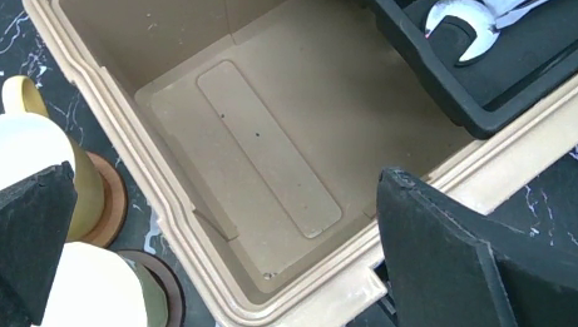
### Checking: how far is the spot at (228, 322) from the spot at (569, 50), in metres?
Around 0.25 m.

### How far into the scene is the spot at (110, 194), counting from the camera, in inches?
Around 17 in.

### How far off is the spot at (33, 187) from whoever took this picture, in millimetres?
Around 119 mm.

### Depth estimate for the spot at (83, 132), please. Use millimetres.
Around 443 mm.

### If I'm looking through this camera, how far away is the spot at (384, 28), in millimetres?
Around 306 mm.

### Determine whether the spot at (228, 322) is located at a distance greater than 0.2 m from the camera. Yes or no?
Yes.

